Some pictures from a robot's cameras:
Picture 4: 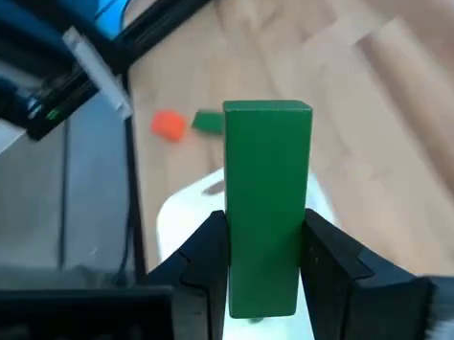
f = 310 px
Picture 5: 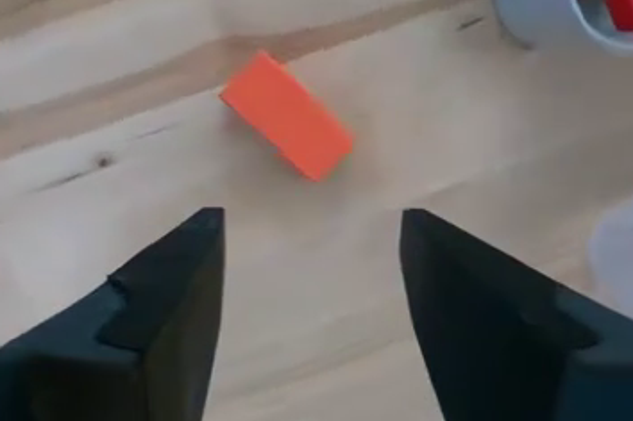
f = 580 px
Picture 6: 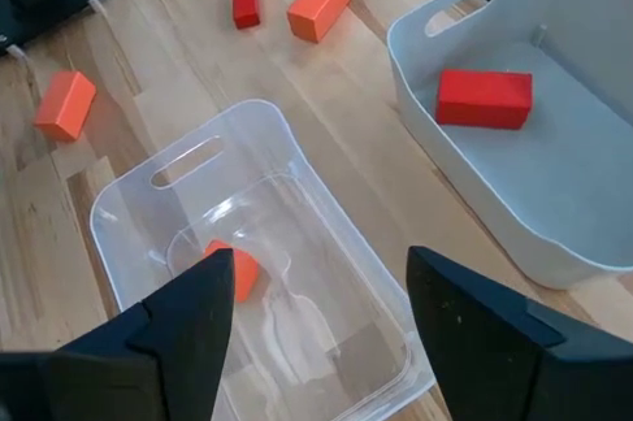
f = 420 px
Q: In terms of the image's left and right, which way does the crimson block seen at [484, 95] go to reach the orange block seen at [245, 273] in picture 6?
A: left
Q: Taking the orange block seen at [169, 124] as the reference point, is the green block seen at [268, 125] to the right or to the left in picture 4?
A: right
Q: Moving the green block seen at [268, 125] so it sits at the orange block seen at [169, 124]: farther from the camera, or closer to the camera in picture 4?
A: farther
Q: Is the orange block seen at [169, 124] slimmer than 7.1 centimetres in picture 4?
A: yes
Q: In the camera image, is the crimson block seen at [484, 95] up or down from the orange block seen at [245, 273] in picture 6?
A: up
